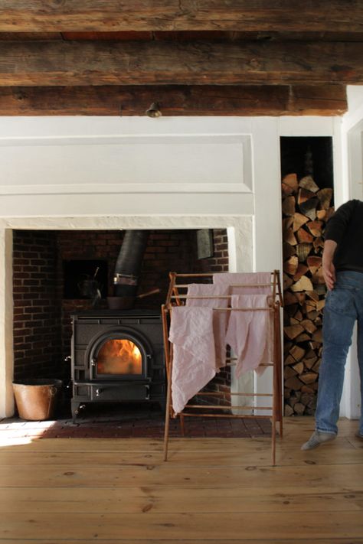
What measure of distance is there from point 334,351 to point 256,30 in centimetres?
189

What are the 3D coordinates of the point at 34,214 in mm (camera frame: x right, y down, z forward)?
(-1095, -429, 4082)

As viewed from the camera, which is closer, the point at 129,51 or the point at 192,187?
the point at 129,51

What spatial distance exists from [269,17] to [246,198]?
4.73ft

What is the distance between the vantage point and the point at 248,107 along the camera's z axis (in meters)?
4.03

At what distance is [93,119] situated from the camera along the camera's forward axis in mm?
4070

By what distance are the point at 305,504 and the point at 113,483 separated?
0.95 meters

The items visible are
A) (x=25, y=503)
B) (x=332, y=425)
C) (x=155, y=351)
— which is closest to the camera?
(x=25, y=503)

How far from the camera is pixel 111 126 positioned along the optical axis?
407 cm

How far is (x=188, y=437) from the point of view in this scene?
3586 mm

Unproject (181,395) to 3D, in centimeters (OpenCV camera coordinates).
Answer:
(0, 71, 313)

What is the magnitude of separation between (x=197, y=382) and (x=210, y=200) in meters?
1.50

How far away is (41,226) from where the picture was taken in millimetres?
4133

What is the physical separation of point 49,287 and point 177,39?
2.42 m

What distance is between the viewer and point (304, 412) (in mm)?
4102

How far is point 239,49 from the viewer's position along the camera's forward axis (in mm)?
3445

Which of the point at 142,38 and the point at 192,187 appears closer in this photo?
the point at 142,38

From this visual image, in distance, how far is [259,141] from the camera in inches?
161

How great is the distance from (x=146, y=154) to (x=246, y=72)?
3.24 ft

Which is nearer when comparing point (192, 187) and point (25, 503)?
point (25, 503)

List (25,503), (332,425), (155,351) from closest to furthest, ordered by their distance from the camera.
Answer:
(25,503)
(332,425)
(155,351)

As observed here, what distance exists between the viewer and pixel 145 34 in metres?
3.36

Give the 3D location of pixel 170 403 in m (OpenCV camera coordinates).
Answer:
(-0.07, 0.80, 3.31)
